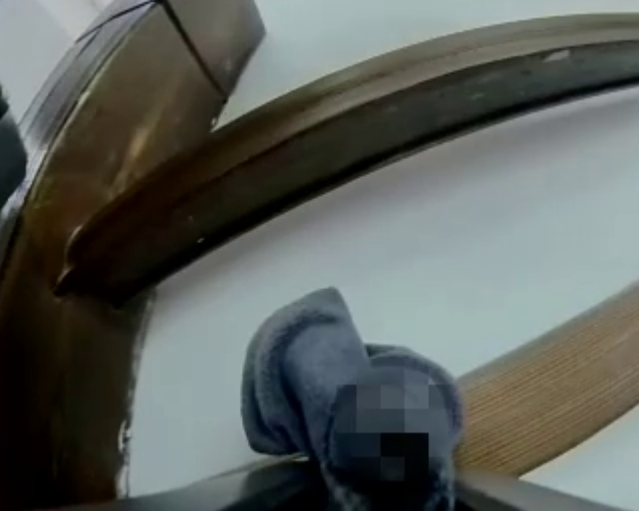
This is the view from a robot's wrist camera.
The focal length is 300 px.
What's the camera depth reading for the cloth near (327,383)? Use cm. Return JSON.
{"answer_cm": 7.7}

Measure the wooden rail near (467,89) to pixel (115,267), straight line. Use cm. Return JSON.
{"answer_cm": 27.0}

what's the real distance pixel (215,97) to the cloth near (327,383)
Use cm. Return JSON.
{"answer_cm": 36.1}

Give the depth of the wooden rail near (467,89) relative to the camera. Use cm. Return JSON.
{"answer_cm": 17.2}

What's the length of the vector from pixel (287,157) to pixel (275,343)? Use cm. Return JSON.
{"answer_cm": 13.1}

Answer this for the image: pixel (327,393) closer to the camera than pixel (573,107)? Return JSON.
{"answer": true}

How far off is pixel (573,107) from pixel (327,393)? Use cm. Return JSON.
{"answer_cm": 34.2}

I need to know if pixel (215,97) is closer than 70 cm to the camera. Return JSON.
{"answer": true}

